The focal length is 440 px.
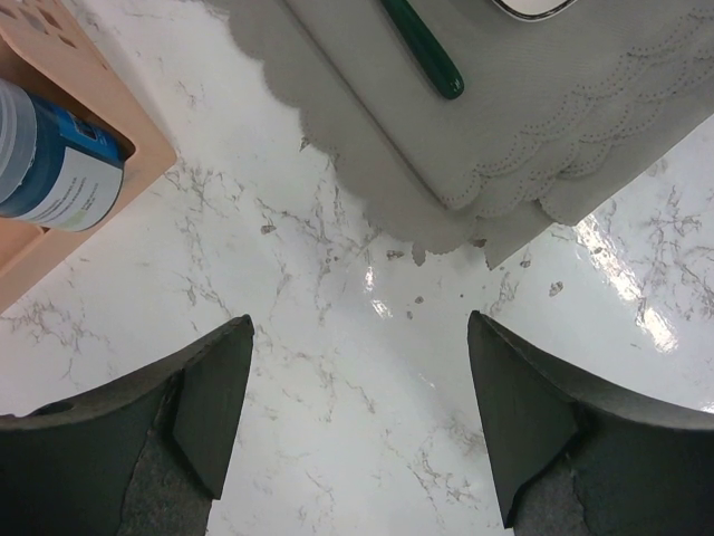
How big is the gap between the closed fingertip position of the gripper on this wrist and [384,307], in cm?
14.1

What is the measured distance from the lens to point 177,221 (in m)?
0.30

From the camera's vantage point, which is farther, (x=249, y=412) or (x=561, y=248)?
(x=249, y=412)

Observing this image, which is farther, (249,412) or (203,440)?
(249,412)

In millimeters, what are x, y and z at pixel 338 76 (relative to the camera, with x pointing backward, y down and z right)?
(-269, -119, -15)

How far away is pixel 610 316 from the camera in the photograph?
0.899 ft

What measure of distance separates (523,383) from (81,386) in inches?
13.31

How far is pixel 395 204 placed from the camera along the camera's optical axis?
0.27m

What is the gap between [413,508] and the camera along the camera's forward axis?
0.31m

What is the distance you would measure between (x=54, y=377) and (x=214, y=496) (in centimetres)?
28.6

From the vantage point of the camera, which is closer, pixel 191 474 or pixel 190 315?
pixel 191 474

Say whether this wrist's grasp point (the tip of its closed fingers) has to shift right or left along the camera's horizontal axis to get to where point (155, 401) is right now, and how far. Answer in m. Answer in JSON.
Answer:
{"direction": "left", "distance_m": 0.037}

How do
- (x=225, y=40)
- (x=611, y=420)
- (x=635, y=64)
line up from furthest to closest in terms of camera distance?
(x=225, y=40)
(x=635, y=64)
(x=611, y=420)

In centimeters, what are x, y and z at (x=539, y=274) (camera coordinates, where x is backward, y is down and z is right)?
(-27.5, 0.3, 11.1)

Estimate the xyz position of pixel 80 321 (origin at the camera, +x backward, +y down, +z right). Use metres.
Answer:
(-0.314, 0.038, -0.205)

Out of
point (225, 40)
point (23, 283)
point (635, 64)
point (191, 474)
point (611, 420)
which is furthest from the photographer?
point (23, 283)

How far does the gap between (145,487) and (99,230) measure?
0.28 metres

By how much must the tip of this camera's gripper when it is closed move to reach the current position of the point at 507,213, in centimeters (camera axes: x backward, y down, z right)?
(-10.9, -5.1, 8.7)

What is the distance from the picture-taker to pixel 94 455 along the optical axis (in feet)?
0.21

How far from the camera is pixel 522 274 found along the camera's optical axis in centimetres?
27.7

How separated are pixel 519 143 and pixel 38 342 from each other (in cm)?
36.2

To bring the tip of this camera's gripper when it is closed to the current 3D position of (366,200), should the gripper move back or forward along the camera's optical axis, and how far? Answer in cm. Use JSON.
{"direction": "forward", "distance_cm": 12.9}

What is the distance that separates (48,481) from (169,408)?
0.03 meters

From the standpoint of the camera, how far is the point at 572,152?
253 millimetres

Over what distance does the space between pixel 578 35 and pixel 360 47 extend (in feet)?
0.41

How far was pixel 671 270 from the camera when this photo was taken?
0.874ft

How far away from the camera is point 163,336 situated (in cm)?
30.9
